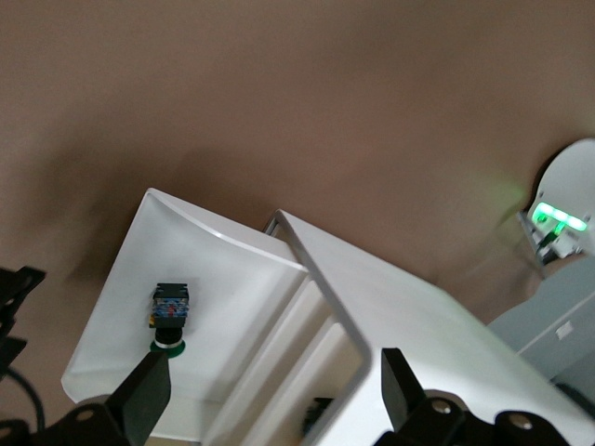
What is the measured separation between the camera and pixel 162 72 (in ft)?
1.239

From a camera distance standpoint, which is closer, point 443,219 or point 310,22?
point 310,22

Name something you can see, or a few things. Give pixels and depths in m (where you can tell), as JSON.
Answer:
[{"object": "button", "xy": [170, 316], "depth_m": 0.389}, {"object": "cabinet", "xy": [418, 316]}]

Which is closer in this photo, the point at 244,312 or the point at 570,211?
the point at 244,312

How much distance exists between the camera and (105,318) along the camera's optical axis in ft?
1.301

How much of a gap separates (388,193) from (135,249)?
34.4 cm

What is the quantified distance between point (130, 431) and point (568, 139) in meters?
0.710

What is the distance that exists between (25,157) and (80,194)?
0.062 metres

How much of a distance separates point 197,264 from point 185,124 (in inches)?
6.26

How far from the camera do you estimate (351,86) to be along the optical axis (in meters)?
0.442

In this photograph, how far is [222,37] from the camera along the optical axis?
380mm

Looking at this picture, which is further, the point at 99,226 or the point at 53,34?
the point at 99,226

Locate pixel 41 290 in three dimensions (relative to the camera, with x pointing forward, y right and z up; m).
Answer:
(0.438, -0.318, -0.081)

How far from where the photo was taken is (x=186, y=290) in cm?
40.5

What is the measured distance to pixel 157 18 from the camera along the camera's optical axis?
1.169ft

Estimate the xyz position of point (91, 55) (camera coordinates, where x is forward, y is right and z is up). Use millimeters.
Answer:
(354, -207, 168)

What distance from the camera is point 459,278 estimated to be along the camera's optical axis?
650 millimetres

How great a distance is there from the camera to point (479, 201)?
583mm
